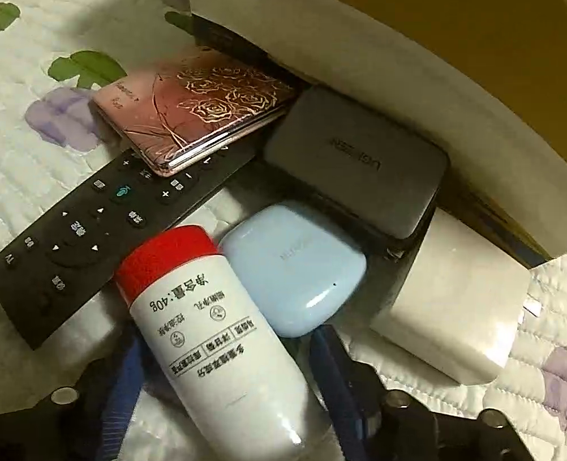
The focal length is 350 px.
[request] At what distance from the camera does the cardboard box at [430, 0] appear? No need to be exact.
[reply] Approx. 8 centimetres.
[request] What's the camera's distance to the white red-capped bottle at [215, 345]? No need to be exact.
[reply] Approx. 8 centimetres.
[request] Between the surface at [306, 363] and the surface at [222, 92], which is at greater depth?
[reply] The surface at [222, 92].
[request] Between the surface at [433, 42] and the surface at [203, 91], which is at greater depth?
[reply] The surface at [203, 91].
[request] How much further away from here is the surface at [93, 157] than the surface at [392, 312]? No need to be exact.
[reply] Approx. 2 centimetres.
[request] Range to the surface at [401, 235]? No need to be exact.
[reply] Approx. 11 centimetres.
